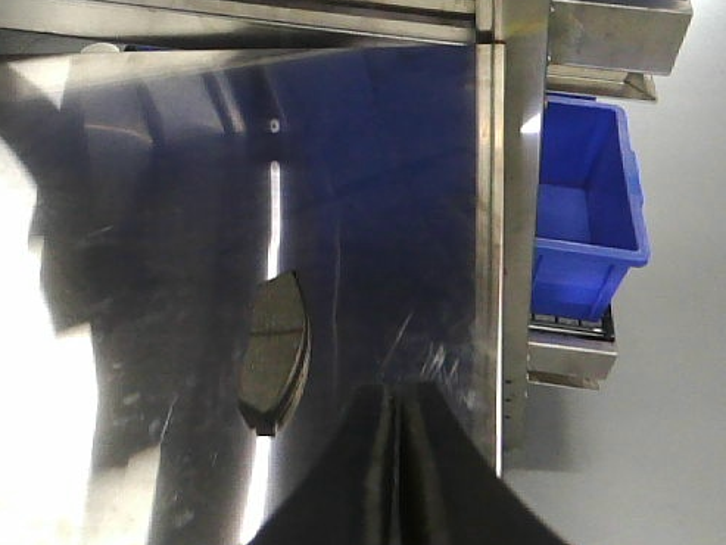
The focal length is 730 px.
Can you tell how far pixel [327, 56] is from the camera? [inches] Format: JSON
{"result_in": 26}

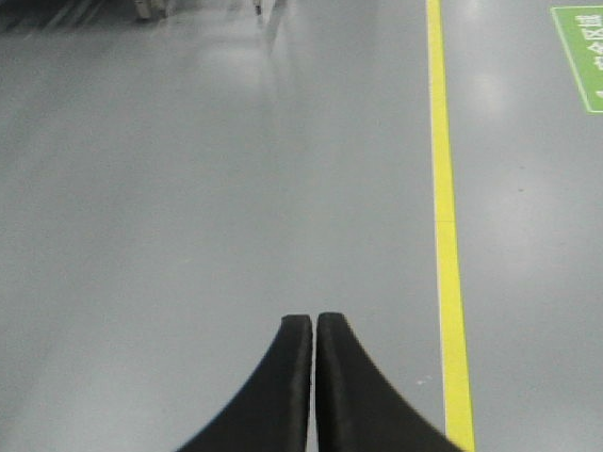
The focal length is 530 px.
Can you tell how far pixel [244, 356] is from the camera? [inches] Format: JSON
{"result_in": 49}

